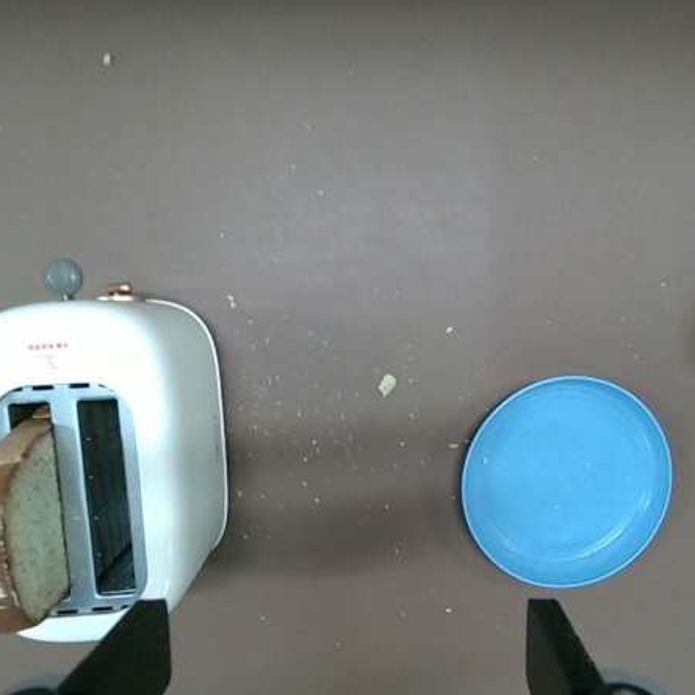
Operator: Going to the toaster and then back again, does the gripper move rightward first, in the camera's view?
Robot: no
Operator: Which side of the gripper, right or left, faces toward the toaster in the camera image?
Robot: left
Operator: A puck slides from the plate at (565, 489) horizontally toward the left border of the image. Will it go over the image's central vertical line?
Robot: yes
